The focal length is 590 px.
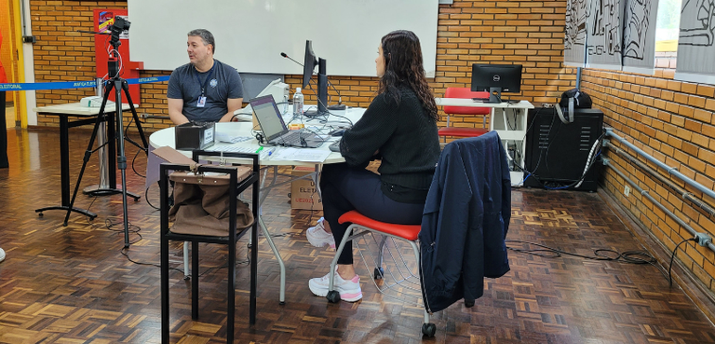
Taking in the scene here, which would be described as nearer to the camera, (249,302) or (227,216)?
(227,216)

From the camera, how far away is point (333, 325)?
2.46 metres

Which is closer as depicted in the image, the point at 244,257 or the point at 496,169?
the point at 496,169

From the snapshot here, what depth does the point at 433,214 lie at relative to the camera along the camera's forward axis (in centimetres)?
226

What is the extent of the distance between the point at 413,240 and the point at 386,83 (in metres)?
0.66

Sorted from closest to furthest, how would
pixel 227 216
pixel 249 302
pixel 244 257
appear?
pixel 227 216
pixel 249 302
pixel 244 257

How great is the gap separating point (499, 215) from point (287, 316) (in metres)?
0.99

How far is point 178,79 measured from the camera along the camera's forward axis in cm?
389

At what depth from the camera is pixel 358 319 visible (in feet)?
8.30

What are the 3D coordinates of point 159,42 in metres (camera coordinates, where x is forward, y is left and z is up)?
(7.05, 2.37, 1.55)

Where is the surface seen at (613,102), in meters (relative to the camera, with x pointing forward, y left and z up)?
(4.78, -2.08, 0.57)

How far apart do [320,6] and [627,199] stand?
156 inches

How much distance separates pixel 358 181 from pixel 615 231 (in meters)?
2.19

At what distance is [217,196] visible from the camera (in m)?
2.13

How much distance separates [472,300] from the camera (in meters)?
2.62

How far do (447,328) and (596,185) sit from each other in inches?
121

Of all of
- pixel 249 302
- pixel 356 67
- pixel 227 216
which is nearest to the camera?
pixel 227 216

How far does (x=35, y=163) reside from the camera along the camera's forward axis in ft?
18.2

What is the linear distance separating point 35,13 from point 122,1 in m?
1.21

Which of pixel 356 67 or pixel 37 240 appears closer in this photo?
pixel 37 240

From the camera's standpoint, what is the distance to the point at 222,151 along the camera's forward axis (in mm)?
2471

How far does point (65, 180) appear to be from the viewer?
400 cm

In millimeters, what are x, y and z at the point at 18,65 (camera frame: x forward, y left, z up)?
(7609, 4395, 1375)
